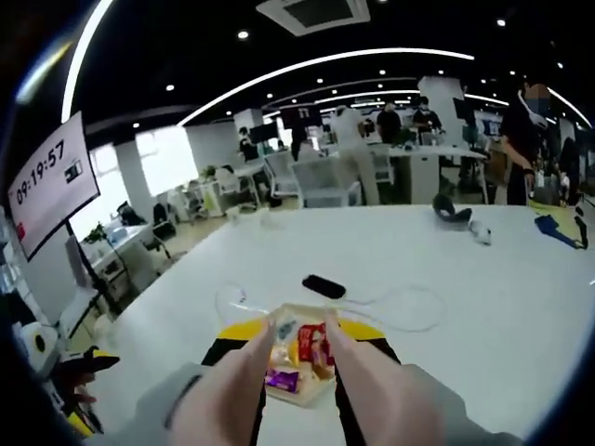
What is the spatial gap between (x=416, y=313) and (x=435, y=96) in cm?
564.6

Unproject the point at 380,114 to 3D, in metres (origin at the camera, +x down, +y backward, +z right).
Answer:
(-2.138, -2.974, 1.475)

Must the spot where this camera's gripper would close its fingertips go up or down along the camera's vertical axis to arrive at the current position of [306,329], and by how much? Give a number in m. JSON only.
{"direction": "down", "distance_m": 0.137}

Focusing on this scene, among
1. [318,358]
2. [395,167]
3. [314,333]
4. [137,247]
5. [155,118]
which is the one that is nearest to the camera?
[318,358]

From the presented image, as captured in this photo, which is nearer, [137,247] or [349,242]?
[349,242]

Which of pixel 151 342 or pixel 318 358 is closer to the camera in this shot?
pixel 318 358

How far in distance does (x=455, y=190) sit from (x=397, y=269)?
3.452 meters

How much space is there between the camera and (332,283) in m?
0.451

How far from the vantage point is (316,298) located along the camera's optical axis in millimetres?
437

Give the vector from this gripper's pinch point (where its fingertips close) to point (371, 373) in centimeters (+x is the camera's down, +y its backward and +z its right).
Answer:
(-0.4, 7.4, 1.4)

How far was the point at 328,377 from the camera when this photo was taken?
0.831 ft

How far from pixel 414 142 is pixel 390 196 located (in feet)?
2.956

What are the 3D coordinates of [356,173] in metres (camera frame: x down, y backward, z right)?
(-0.652, -2.129, 0.636)

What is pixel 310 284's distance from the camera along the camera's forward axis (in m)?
0.468

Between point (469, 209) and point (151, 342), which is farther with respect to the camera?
point (469, 209)

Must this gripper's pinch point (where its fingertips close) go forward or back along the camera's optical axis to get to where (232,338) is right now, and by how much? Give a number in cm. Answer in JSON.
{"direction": "back", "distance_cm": 5.0}

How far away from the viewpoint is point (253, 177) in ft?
12.525

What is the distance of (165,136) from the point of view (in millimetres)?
3933

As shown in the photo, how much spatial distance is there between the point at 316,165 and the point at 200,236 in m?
2.502

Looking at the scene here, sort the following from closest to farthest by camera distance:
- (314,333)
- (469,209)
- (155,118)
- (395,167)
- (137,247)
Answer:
(314,333), (469,209), (137,247), (395,167), (155,118)

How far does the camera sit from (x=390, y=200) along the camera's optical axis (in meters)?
2.632

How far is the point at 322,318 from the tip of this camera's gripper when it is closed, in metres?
0.270

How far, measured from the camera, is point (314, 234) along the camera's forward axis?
28.47 inches

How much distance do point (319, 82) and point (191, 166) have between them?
430.2 cm

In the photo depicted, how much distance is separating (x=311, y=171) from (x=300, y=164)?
0.368ft

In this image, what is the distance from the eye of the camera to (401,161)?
239.6 cm

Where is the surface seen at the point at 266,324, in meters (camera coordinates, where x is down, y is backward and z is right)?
(0.053, -0.100, -0.019)
